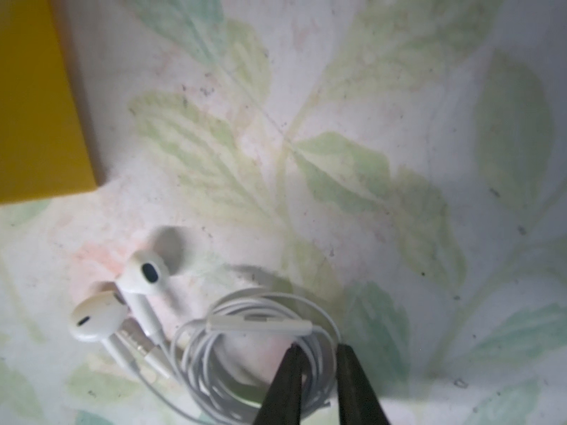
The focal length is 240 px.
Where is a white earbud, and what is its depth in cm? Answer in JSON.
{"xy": [143, 278], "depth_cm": 8.6}
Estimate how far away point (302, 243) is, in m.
0.087
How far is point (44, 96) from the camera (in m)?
0.068
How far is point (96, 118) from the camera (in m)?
0.081
